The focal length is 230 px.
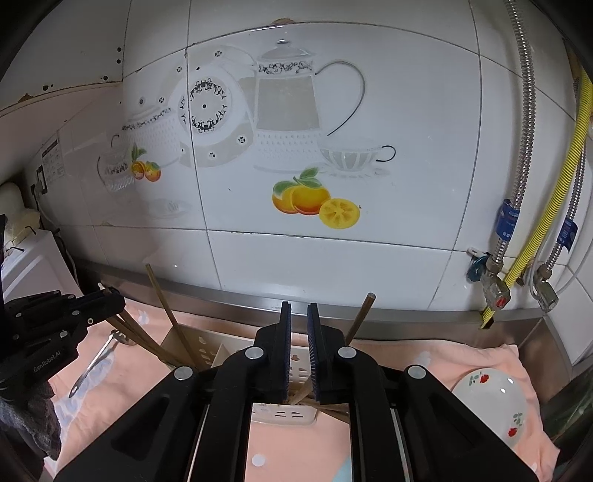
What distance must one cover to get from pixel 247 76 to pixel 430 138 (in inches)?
7.89

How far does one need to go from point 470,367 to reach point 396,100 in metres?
0.425

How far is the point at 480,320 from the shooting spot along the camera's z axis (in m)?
0.272

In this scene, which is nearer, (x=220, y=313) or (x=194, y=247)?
(x=194, y=247)

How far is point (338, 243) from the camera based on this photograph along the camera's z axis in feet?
0.898

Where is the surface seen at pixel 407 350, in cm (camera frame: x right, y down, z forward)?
(17.8, 15.8, 31.0)

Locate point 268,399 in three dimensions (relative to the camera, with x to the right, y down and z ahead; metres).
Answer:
(-0.009, 0.047, 0.061)

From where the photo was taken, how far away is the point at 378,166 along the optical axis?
0.214 meters

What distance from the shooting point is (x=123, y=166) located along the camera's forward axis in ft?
0.861

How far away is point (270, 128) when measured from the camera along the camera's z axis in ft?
0.698

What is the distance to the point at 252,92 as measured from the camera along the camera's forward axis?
0.192 m

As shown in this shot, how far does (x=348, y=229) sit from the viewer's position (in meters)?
0.261

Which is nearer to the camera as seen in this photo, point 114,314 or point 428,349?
point 114,314

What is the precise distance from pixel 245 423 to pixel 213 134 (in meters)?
0.265

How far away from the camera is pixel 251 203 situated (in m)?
0.265

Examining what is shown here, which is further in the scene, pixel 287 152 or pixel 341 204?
pixel 341 204

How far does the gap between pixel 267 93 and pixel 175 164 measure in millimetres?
148
